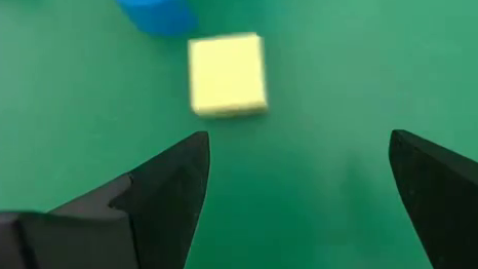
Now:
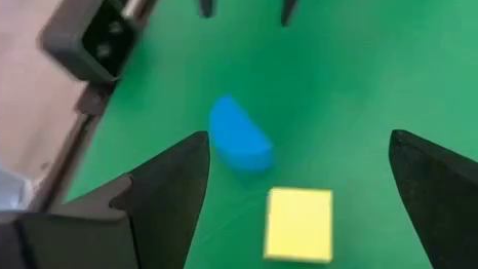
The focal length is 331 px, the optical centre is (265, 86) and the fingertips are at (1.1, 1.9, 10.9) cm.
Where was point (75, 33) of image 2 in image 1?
out of view
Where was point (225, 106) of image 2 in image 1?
out of view
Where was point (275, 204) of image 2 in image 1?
[197, 57]
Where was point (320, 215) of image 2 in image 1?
[249, 60]
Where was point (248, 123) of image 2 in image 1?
out of view
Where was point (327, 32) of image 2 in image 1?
out of view
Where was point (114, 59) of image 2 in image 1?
out of view
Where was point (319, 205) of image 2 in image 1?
[247, 51]
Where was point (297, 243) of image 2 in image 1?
[227, 92]
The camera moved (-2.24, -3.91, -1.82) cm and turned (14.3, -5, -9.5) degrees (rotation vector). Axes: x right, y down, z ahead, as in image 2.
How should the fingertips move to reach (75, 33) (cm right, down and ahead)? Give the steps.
Match in image 1: out of view, so can't triangulate
Estimated depth ~ 18.9 cm
Right of the camera ~ -11.0 cm
Down from the camera ~ -3.1 cm
From the fingertips = (right, down, depth) - fingertips = (-11.0, -3.1, 18.9) - (1.1, 1.9, 10.9) = (-12.1, -5.0, 8.0) cm
Between the fingers? no
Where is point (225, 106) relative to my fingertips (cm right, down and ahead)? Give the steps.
Match in image 1: out of view, so can't triangulate
Estimated depth ~ 17.7 cm
Right of the camera = (x - centre x) * depth / focal length = (225 - 265) * 17.7 / 331 = -2.1 cm
Down from the camera = (y - centre y) * depth / focal length = (106 - 86) * 17.7 / 331 = 1.1 cm
From the fingertips = (right, down, depth) - fingertips = (-2.1, 1.1, 17.7) - (1.1, 1.9, 10.9) = (-3.2, -0.8, 6.8) cm
Between the fingers? no
